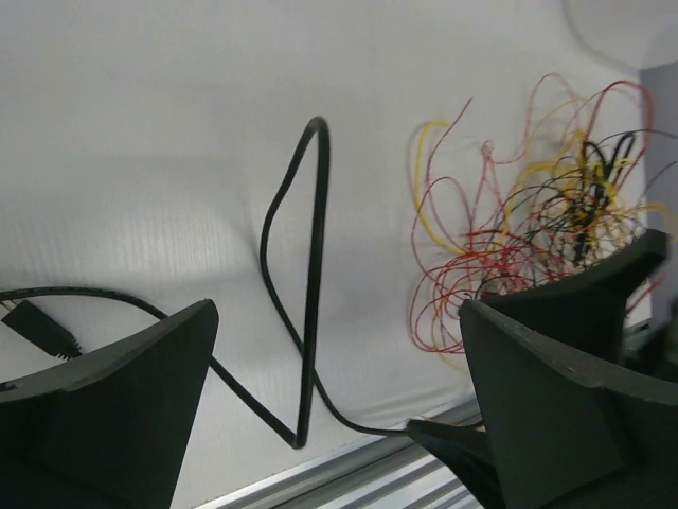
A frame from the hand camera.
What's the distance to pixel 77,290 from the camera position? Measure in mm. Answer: 250 millimeters
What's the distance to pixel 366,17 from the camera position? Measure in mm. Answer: 353 millimeters
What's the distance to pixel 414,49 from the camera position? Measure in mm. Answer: 380 millimeters
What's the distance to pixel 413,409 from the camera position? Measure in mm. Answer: 381 millimeters
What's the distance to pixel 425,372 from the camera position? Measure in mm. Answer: 387 millimeters
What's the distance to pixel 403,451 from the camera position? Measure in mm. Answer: 378 millimeters
